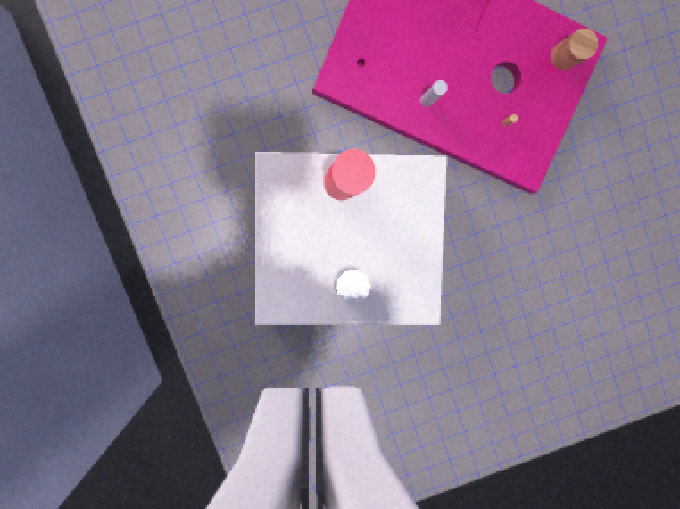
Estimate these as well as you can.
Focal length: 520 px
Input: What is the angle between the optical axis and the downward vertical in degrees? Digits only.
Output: 6
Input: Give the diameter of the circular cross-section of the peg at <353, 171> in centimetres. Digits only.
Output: 2.0
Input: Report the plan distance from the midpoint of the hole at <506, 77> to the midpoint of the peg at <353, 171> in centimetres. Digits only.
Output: 12.6
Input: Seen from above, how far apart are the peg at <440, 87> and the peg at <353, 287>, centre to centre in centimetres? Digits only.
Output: 12.2
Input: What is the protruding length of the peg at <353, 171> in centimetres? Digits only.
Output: 5.7
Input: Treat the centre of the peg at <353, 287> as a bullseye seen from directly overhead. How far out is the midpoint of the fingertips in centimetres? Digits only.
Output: 3.2
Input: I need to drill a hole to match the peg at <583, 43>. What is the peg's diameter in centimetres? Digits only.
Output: 1.7
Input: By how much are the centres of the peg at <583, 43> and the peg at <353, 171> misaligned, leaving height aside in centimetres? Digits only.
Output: 16.4
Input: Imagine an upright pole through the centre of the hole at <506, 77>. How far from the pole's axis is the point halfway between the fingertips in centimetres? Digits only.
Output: 18.7
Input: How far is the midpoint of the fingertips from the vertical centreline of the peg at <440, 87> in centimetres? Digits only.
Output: 14.4
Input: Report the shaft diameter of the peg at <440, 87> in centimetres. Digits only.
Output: 0.8
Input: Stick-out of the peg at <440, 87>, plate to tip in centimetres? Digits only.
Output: 3.0
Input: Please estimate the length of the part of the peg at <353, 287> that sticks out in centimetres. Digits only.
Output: 1.7
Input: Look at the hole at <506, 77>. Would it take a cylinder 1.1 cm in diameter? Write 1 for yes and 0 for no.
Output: 1
